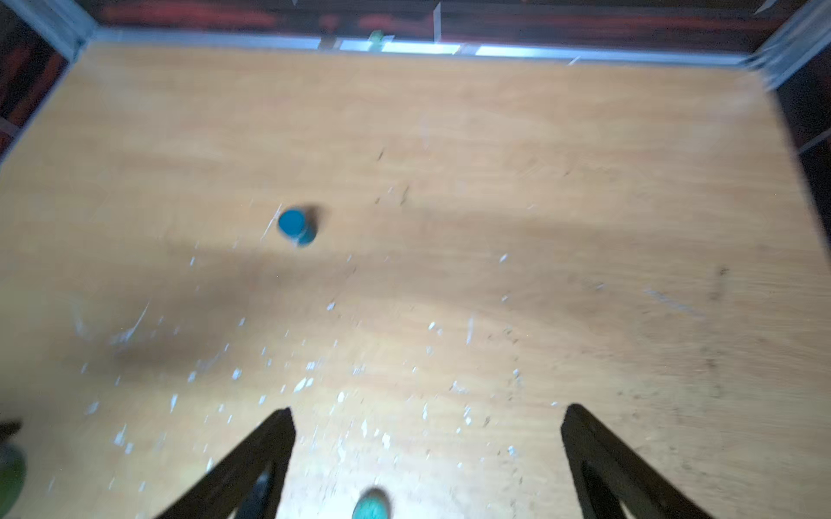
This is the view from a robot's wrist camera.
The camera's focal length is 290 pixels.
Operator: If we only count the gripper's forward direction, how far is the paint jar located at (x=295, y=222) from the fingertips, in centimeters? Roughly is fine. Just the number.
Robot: 25
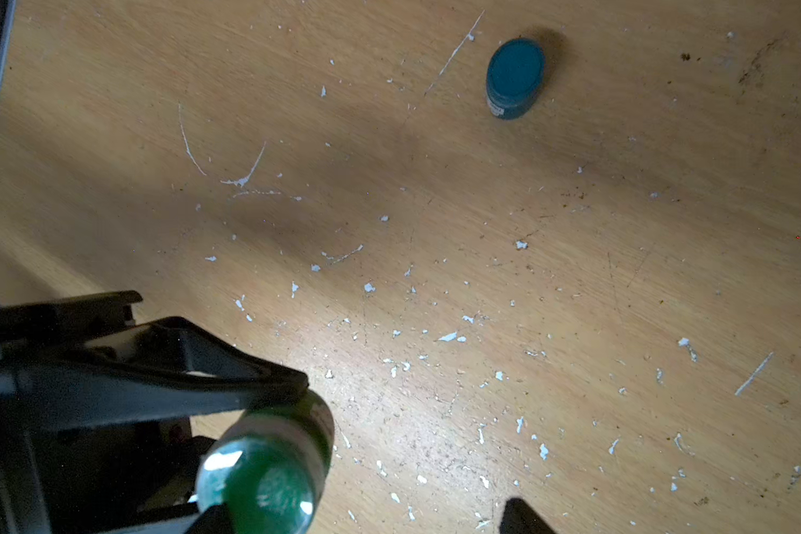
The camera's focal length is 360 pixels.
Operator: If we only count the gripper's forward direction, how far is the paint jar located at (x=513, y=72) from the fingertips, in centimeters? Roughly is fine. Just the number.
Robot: 20
